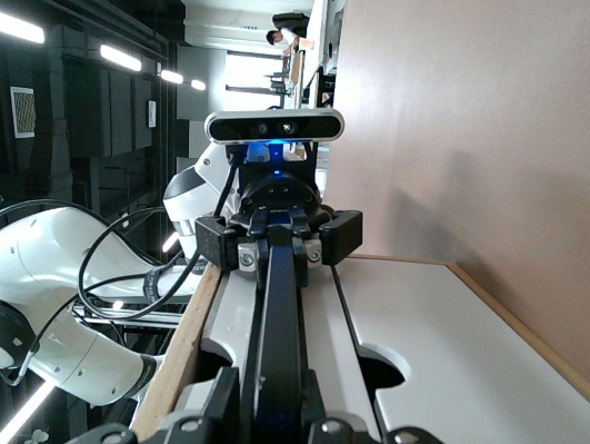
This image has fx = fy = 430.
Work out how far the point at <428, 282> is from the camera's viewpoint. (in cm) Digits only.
31
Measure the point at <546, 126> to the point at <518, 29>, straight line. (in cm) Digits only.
9
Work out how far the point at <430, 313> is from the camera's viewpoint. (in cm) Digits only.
26
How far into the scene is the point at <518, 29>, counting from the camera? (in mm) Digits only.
301
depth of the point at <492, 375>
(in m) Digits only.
0.20
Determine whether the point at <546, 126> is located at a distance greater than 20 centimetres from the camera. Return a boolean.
True
